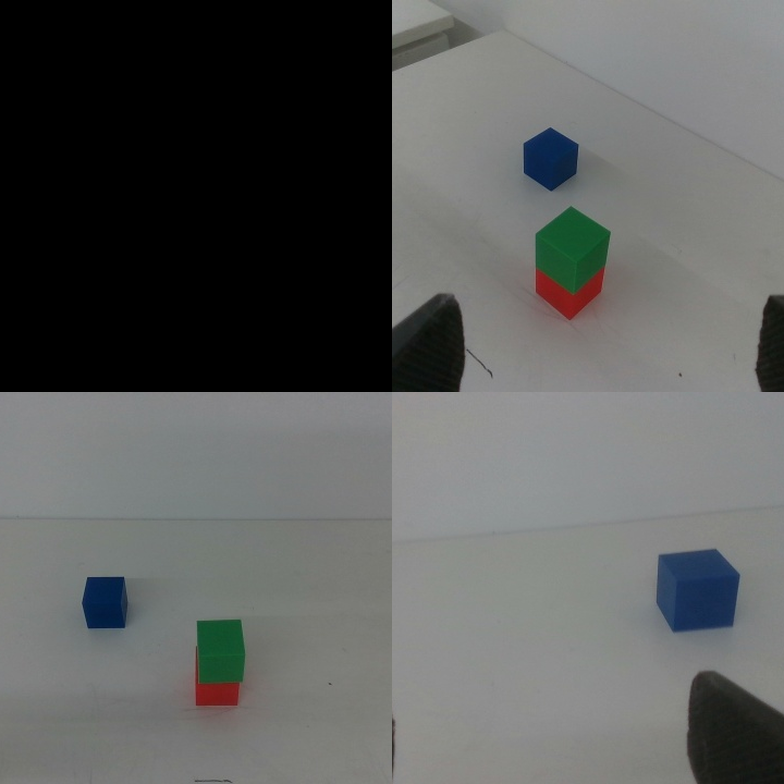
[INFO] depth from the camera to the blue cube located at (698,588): 15.5 inches.
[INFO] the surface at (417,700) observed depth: 13.8 inches.
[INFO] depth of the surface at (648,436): 23.0 inches.
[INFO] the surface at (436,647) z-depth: 16.2 inches.
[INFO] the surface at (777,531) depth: 22.9 inches.
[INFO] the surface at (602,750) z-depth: 12.1 inches.
